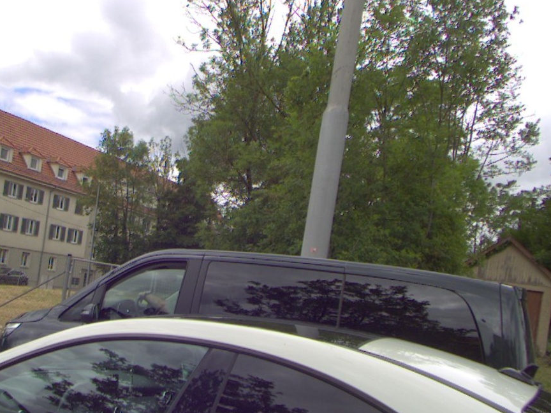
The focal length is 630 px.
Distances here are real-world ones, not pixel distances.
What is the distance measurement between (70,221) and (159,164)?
19.4 metres

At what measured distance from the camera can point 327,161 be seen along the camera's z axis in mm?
9931

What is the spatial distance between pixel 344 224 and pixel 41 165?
169 feet

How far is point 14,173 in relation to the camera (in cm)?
5247

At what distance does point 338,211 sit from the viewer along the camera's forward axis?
412 inches

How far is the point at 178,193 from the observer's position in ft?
152

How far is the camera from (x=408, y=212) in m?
12.8

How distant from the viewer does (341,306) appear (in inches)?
181

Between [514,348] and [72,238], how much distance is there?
6183 centimetres

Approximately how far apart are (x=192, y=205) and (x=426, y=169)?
35860 mm

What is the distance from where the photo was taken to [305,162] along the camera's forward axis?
1134 cm

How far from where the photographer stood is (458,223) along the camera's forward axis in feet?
43.9

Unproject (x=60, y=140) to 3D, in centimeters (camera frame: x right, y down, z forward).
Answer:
(-2274, -689, 6507)

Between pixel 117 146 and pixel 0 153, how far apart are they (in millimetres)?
15912

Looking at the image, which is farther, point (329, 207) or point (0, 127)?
point (0, 127)

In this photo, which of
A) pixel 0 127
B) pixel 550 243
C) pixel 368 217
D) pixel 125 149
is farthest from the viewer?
pixel 0 127

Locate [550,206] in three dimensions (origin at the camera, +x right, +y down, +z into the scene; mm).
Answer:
(9618, 139, 24807)

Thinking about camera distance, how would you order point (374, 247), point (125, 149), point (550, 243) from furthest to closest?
1. point (125, 149)
2. point (550, 243)
3. point (374, 247)

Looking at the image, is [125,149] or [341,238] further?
[125,149]

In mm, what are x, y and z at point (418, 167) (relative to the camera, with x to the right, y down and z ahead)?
(2518, -644, 12353)

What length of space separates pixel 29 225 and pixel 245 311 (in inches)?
2278

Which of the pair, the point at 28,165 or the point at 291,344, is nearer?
the point at 291,344

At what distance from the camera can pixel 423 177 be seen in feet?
44.9
